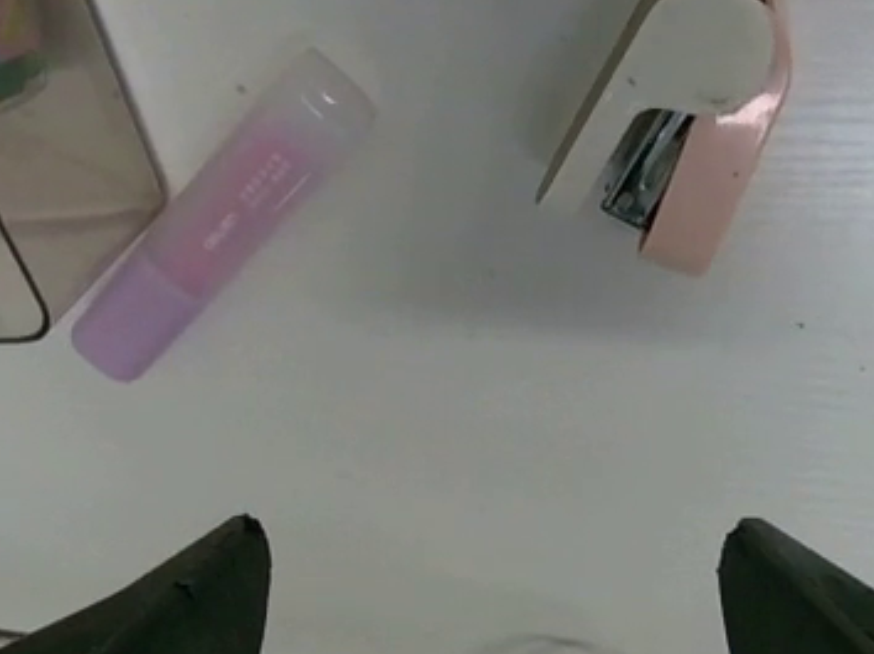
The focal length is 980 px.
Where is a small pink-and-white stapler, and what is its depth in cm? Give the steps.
Pixel: (672, 127)
Edge pixels: (609, 67), (764, 144)
Apparent size = √((764 − 609)² + (144 − 67)²) = 173 px
Actual size ≈ 3.5 cm
Distance = focal length × actual size ÷ apparent size = 980 × 3.5 ÷ 173 = 19.8 cm
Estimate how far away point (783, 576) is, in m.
0.115
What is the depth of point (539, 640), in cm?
34.3
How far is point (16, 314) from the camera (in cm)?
28.5
